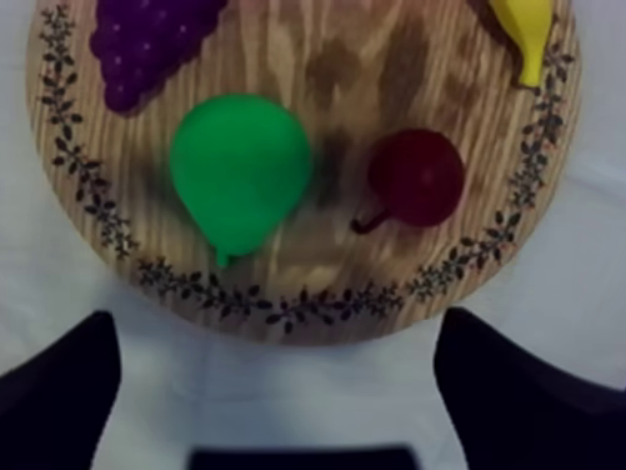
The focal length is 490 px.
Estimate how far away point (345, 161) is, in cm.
27.0
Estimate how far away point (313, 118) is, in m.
0.26
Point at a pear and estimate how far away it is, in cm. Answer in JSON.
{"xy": [241, 159], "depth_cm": 21.5}
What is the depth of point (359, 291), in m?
0.28
